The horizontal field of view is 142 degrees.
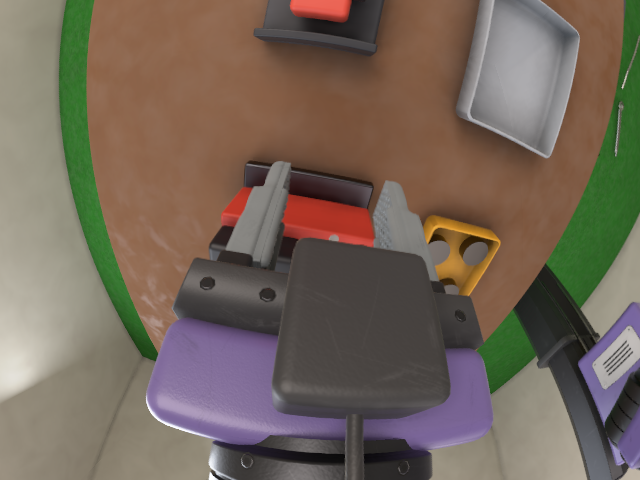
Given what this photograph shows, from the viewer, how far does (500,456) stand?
172.4 centimetres

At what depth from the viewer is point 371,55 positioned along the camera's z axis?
0.18 meters

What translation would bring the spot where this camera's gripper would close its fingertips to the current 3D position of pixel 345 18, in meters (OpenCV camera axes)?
(0.011, -0.140, -0.008)

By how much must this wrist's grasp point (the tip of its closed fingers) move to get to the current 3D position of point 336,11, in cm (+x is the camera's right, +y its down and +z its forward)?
(0.3, -13.8, -1.7)

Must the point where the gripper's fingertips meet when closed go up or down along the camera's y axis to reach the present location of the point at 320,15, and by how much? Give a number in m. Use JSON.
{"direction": "up", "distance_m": 0.141}

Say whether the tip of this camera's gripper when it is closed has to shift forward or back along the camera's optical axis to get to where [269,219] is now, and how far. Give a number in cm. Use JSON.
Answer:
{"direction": "back", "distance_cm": 4.9}

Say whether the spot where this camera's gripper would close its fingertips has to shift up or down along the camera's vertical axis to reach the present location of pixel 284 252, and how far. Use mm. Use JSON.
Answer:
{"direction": "down", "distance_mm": 40}

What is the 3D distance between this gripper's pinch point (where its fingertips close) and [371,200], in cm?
12.2

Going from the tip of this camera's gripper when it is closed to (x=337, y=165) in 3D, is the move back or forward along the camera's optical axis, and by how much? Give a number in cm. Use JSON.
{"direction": "forward", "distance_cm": 9.4}

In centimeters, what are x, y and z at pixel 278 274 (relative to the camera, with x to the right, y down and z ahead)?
(-1.2, 1.0, 7.5)

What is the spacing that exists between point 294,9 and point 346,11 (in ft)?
0.13

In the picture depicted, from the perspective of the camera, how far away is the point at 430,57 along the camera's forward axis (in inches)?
7.16

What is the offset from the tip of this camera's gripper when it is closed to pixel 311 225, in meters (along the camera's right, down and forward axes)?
(-0.016, 0.019, 0.054)

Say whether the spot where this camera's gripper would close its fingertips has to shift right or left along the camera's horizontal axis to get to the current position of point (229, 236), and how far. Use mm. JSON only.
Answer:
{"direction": "left", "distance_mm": 80}

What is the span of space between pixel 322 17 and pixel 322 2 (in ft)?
0.05

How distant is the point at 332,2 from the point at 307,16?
0.088 ft

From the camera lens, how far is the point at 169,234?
12.15 inches

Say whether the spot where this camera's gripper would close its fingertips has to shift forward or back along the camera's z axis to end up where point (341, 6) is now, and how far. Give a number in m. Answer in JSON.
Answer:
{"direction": "back", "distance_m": 0.020}

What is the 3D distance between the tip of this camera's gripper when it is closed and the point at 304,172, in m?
0.10

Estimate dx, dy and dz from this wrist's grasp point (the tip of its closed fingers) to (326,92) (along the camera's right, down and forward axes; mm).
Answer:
(-3, -104, 55)
